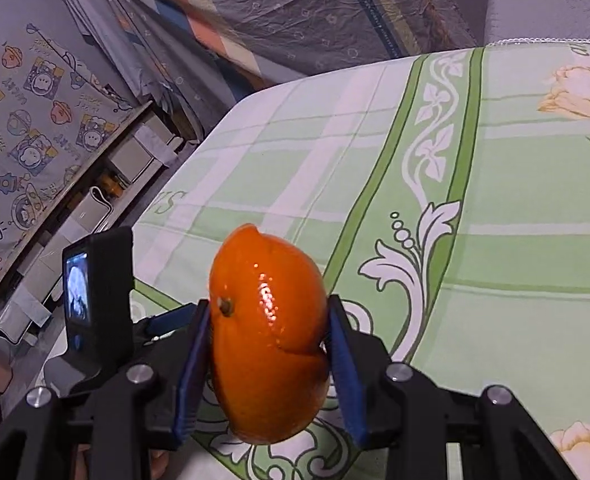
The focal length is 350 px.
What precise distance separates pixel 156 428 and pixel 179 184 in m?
0.54

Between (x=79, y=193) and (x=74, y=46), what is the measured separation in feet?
3.70

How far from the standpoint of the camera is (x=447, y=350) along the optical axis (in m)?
0.20

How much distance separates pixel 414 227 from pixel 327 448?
179mm

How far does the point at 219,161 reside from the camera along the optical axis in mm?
533

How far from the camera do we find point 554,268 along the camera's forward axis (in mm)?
179

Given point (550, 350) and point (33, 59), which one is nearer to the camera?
point (550, 350)

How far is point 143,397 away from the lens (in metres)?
0.07

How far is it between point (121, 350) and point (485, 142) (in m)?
0.33

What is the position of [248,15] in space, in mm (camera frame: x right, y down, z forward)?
(-190, -999, 1291)

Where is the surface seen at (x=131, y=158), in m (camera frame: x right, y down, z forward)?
(-1.155, -0.577, 2.199)

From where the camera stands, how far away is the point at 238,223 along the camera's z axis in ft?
1.30

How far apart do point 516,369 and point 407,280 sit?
0.349 feet

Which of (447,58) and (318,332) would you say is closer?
(318,332)

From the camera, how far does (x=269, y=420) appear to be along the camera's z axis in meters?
0.09

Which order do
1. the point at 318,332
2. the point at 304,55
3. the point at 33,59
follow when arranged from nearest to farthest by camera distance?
1. the point at 318,332
2. the point at 304,55
3. the point at 33,59

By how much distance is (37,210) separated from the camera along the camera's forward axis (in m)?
1.84

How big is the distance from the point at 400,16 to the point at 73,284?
1.28 m

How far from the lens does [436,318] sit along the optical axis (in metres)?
0.21

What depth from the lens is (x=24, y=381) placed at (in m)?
1.57

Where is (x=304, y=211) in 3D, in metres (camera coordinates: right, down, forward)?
(0.010, -0.029, 0.351)

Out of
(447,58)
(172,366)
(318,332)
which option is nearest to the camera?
(172,366)
